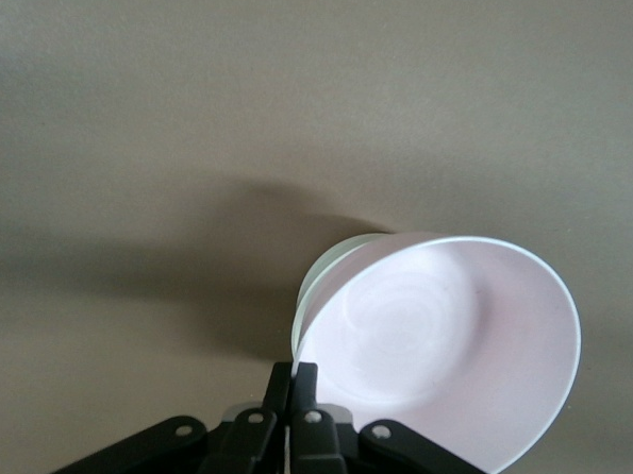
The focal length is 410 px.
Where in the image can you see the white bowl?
(326, 274)

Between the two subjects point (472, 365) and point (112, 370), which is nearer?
point (472, 365)

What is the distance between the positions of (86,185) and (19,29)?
2.98 inches

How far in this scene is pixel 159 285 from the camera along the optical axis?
9.52 inches

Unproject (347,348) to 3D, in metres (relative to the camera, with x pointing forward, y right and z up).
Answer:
(0.186, 0.014, -0.051)

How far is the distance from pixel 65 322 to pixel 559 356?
0.833ft

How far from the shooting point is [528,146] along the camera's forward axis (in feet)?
0.877

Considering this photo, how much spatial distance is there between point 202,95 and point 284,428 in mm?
171

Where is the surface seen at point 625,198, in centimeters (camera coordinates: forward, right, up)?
(29.6, 22.5, 2.8)

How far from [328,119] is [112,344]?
0.606 ft

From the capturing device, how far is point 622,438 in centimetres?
36.6

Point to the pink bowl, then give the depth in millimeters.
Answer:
(444,339), 191 millimeters

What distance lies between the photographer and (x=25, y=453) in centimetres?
25.2

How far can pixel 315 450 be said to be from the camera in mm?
101

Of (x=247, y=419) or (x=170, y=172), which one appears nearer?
(x=247, y=419)

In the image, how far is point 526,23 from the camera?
24.5 centimetres

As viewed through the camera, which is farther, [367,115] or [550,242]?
[550,242]

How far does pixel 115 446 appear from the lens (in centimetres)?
10.3

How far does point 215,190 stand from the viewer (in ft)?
0.768
